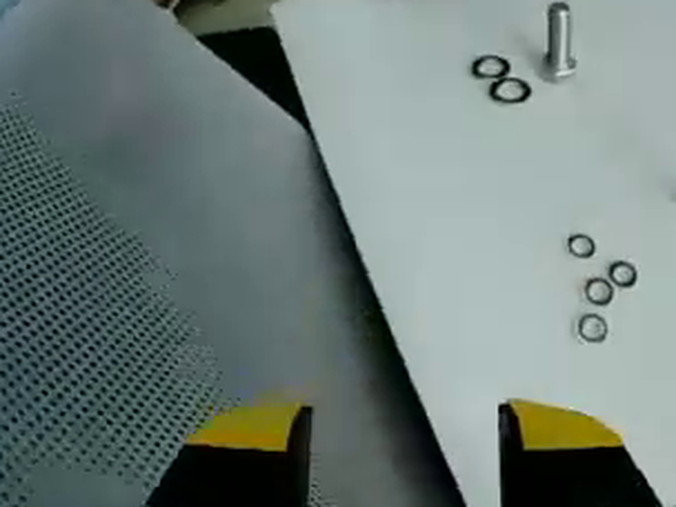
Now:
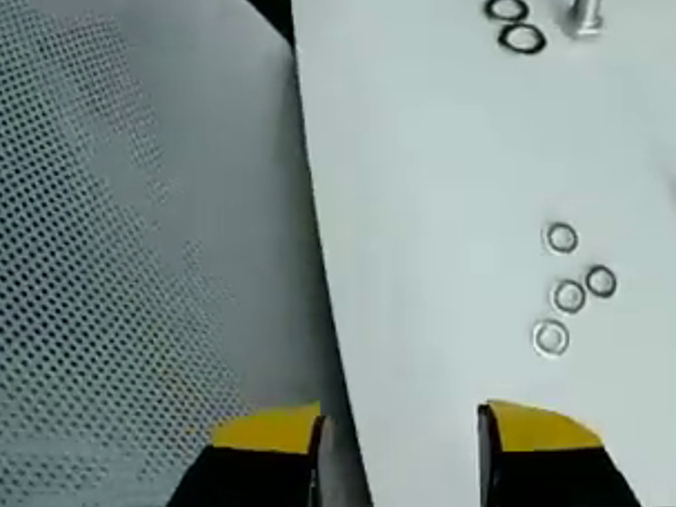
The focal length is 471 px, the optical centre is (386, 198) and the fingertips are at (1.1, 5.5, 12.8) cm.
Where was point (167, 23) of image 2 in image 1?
[200, 117]
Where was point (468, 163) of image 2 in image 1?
[485, 202]
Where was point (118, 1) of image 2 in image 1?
[156, 98]
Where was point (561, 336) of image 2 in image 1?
[599, 326]
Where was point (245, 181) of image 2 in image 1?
[294, 247]
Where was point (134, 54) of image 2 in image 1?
[176, 145]
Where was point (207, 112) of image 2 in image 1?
[253, 191]
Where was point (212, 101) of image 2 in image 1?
[255, 181]
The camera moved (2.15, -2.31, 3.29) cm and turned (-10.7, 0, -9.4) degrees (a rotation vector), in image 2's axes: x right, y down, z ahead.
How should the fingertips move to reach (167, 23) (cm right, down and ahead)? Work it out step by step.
In image 1: (200, 117)
Lens distortion: too large to triangulate
Estimated depth ≈ 22.3 cm
Right of the camera ≈ -11.9 cm
Down from the camera ≈ -9.6 cm
Offset = (right, down, depth) - fingertips = (-11.9, -9.6, 22.3) - (1.1, 5.5, 12.8) = (-13.0, -15.1, 9.5) cm
Would the fingertips close on that exact spot? no
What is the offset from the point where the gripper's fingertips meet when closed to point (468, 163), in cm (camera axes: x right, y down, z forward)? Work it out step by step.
In image 1: (485, 202)
Lens distortion: small
With the camera's turn undone = (485, 202) rotated by (10.7, 0, 9.4) degrees = (492, 130)
Shift in y = 130 - 163 = -33 px
Pixels from centre = 130 - 198 = -68 px
Depth = (focal length × move down - pixels from centre × move ahead) / shift = (471 × (-2.31) - (-68) × 3.29) / (-33) = (-1088.01 - (-223.72)) / (-33) = -864.29 / (-33) = 26.2 cm
Right of the camera = (x - centre x) × depth / focal length = (468 - 386) × 26.2 / 471 = 4.6 cm
Down from the camera = (y - centre y) × depth / focal length = (163 - 198) × 26.2 / 471 = -1.9 cm
Offset = (right, down, depth) - fingertips = (4.6, -1.9, 26.2) - (1.1, 5.5, 12.8) = (3.5, -7.4, 13.4) cm
Would the fingertips close on that exact spot? no
